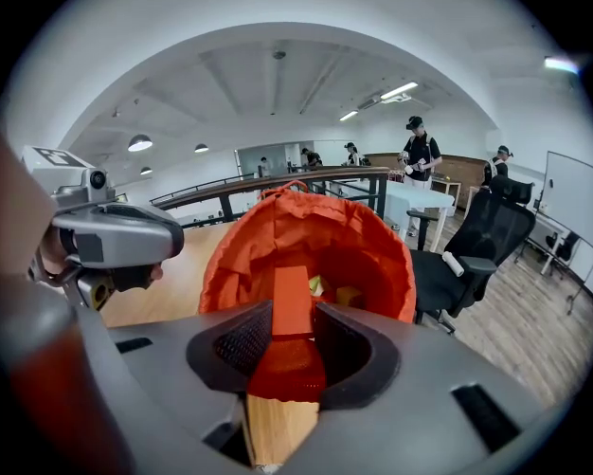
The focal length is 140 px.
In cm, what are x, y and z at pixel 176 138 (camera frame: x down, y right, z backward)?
(-402.0, -490.9, -407.2)

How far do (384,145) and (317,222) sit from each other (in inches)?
254.63

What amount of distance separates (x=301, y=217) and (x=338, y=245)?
6.3 centimetres

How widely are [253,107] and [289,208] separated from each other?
6.370 meters

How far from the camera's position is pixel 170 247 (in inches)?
3.04

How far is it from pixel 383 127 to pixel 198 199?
21.010 feet

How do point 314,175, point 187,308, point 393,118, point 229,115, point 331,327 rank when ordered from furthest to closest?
point 229,115 > point 393,118 > point 314,175 > point 187,308 > point 331,327

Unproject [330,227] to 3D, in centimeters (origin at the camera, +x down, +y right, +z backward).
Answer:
(-1.3, 4.3, -18.0)

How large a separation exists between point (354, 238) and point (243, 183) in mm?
945

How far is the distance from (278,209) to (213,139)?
22.571ft

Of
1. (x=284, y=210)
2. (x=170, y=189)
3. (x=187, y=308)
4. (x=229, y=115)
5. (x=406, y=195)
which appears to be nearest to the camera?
(x=284, y=210)

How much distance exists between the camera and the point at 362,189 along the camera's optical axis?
1.419 meters

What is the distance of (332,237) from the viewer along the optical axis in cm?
18.7

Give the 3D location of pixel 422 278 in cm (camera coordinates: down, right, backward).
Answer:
(24.3, 73.7, -67.0)

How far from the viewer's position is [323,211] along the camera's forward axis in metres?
0.173

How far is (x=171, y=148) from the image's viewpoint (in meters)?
4.271

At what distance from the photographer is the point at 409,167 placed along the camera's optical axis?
1.454 meters

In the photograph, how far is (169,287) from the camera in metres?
0.398

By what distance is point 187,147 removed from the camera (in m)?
4.507

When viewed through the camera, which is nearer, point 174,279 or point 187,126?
point 174,279

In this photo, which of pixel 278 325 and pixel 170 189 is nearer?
pixel 278 325

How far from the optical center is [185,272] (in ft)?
1.557

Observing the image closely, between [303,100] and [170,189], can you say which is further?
[170,189]
